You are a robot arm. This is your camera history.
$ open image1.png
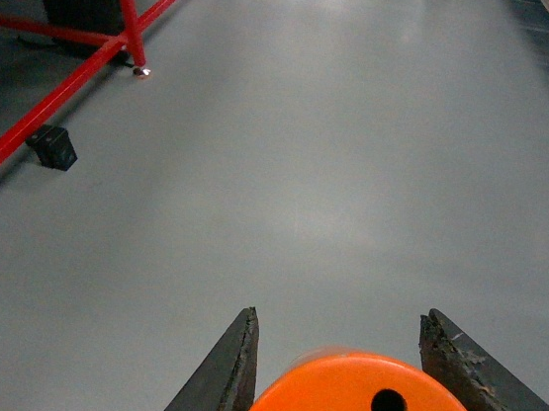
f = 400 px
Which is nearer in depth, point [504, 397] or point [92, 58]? It's point [504, 397].
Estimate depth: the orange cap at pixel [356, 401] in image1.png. It's 6.4 centimetres away.
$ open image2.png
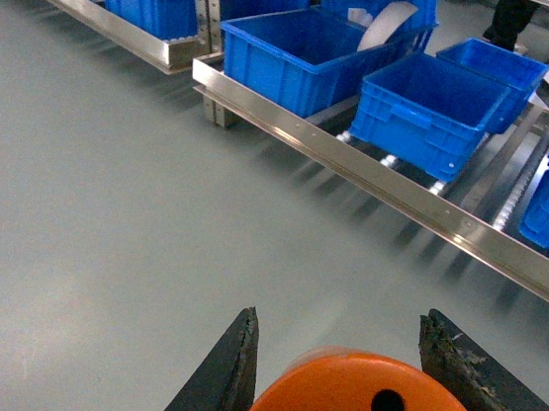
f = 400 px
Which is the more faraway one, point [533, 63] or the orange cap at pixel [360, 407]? Point [533, 63] is more distant.
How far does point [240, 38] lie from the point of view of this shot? Roughly 116.3 centimetres from the viewpoint.
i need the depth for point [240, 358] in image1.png That's 12.5 centimetres.
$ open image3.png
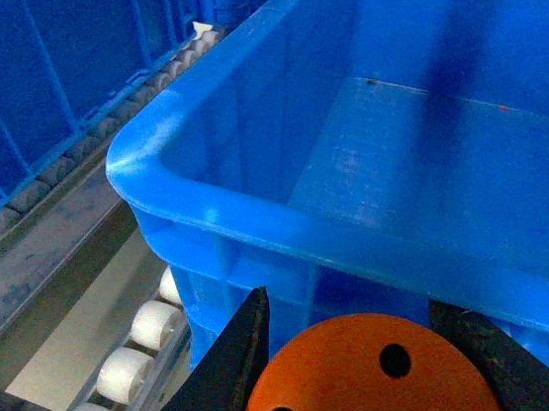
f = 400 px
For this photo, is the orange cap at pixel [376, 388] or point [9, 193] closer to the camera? The orange cap at pixel [376, 388], it seems.
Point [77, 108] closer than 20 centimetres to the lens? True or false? False.
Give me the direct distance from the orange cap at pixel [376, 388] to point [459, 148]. approx 38.1 centimetres
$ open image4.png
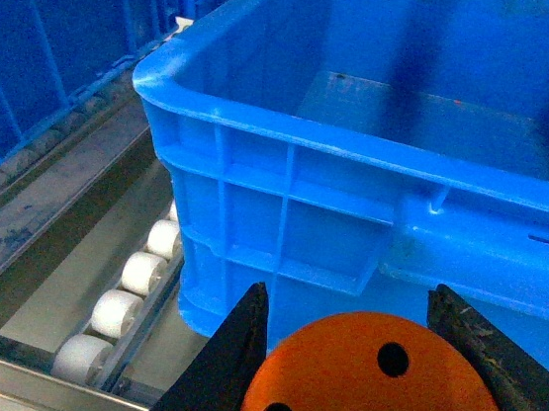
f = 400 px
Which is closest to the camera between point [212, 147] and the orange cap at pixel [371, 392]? The orange cap at pixel [371, 392], it seems.
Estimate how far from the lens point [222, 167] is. I'd say 15.1 centimetres.
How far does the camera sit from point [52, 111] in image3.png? Depth: 36.3 centimetres.
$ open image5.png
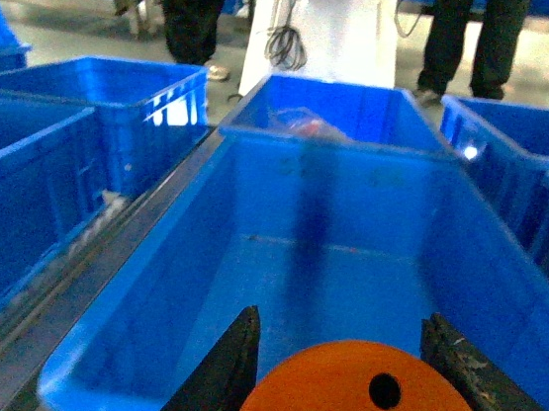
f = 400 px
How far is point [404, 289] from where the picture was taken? Roughly 54.8 centimetres.
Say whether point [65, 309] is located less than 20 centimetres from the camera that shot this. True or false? False.
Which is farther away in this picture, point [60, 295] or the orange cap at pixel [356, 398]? Point [60, 295] is more distant.
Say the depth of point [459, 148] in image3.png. About 39.5 centimetres.
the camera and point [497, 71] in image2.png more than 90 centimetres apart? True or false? True.
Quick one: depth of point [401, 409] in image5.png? Roughly 6.2 centimetres from the viewpoint.
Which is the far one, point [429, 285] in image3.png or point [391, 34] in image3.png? Point [391, 34] in image3.png, I'd say.
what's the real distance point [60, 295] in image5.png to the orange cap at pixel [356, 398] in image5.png 49.7 centimetres
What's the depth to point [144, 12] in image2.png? It's 142.9 centimetres away.
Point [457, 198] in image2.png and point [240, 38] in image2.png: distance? 75.9 centimetres
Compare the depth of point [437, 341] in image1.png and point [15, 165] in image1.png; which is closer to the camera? Point [437, 341] in image1.png, it seems.
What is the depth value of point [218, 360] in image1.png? It's 6.7 centimetres away.
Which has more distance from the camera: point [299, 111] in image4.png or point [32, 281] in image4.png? It would be point [299, 111] in image4.png.
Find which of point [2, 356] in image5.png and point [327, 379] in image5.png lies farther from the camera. Point [2, 356] in image5.png is more distant.
